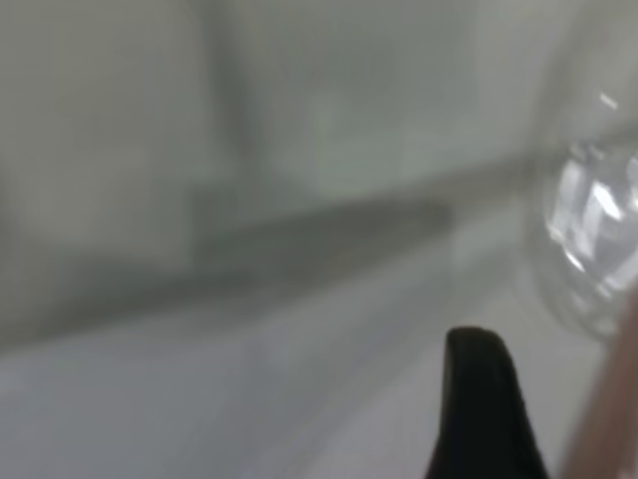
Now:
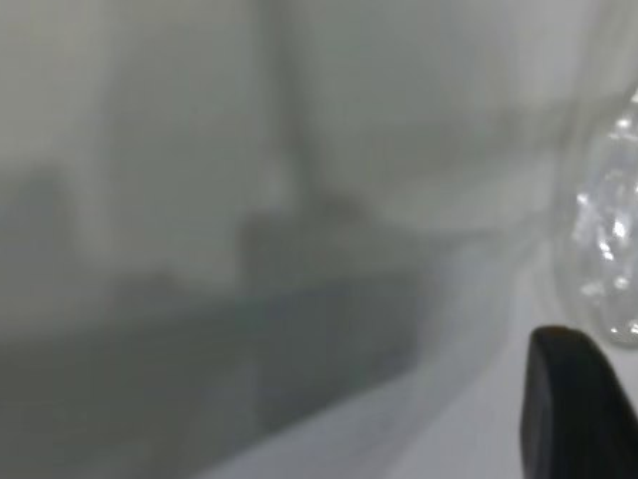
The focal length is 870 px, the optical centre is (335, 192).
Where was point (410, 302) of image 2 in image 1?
[399, 320]
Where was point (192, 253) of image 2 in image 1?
[207, 304]
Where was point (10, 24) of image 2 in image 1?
[60, 178]
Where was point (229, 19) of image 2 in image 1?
[213, 142]
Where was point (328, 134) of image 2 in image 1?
[304, 206]
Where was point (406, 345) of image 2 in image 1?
[401, 353]
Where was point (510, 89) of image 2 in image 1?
[468, 143]
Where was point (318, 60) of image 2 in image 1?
[288, 156]
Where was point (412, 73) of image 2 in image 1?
[372, 149]
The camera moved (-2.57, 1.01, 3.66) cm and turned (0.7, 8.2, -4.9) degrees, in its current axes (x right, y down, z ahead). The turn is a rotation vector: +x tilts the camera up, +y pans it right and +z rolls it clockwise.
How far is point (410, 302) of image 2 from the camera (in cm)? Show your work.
In image 1: (399, 320)
Lens distortion: small
Corrected for the turn = (399, 320) rotated by (-0.7, -8.2, 4.9) degrees = (263, 331)
Parallax in x = 263 - 410 = -147 px
Pixels from centre = 263 - 335 = -72 px
Depth = (focal length · move right - pixels from centre · move ahead) / parallax = (870 · (-2.57) - (-72) · 3.66) / (-147) = (-2235.9 - (-263.52)) / (-147) = -1972.38 / (-147) = 13.4 cm
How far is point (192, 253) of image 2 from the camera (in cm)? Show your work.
In image 1: (207, 304)
Lens distortion: small
Corrected for the turn = (207, 304) rotated by (-0.7, -8.2, 4.9) degrees = (66, 302)
Parallax in x = 66 - 192 = -126 px
Pixels from centre = 66 - 335 = -269 px
Depth = (focal length · move right - pixels from centre · move ahead) / parallax = (870 · (-2.57) - (-269) · 3.66) / (-126) = (-2235.9 - (-984.54)) / (-126) = -1251.36 / (-126) = 9.9 cm
